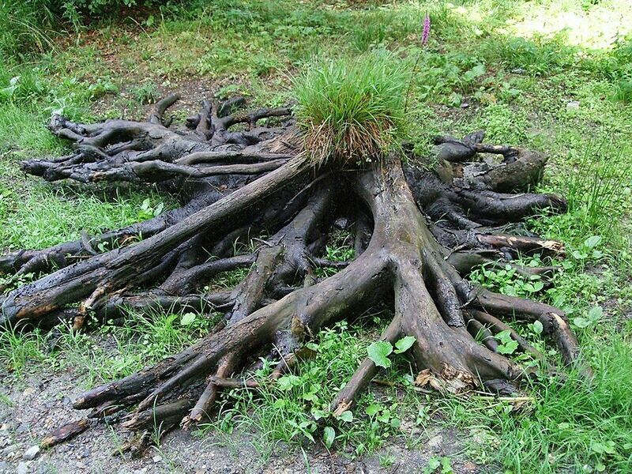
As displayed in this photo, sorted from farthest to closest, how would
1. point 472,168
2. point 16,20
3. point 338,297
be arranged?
point 16,20 → point 472,168 → point 338,297

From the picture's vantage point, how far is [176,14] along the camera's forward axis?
901 cm

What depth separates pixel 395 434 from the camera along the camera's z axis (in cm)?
309

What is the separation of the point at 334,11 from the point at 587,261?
6.53 metres

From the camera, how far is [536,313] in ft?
11.9

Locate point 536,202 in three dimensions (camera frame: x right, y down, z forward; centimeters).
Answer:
(180, -28, 467)

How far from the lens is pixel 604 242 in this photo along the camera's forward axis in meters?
4.36

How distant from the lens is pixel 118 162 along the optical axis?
555cm

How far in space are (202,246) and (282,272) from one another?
30.3 inches

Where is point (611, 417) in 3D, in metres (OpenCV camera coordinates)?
(1.50, 0.91, 2.89)

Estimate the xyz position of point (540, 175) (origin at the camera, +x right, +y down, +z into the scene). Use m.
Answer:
(1.99, -0.54, 5.07)

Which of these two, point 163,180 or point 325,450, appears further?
point 163,180

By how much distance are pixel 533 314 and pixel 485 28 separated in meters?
5.76

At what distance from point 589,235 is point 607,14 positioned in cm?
526

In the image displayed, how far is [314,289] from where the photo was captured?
3771 millimetres

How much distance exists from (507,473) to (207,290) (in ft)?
7.95

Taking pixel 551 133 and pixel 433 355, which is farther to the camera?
pixel 551 133

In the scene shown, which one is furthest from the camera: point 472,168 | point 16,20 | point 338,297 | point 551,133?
point 16,20

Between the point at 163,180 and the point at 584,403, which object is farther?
the point at 163,180

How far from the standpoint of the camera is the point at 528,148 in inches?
218

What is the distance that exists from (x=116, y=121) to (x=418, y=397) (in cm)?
444

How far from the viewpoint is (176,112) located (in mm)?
6934

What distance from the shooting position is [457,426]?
309cm
